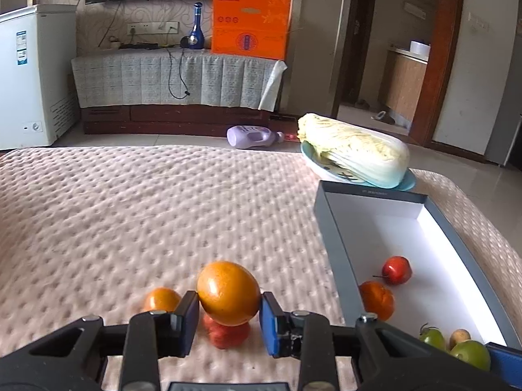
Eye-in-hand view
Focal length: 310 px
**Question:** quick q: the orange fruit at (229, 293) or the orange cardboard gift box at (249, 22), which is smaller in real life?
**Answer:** The orange fruit.

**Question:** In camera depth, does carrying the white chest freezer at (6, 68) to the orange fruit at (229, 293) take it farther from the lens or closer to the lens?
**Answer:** Closer.

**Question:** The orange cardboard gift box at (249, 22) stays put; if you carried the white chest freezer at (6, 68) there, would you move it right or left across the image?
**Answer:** Right.

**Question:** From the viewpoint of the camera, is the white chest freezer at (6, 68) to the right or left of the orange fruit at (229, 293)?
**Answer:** Left.

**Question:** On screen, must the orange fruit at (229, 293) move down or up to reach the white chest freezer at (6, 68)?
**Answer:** Up.

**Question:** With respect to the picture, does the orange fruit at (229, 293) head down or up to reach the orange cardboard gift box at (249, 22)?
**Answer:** Up.

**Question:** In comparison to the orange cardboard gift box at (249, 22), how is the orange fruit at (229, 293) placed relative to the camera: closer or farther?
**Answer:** Closer.

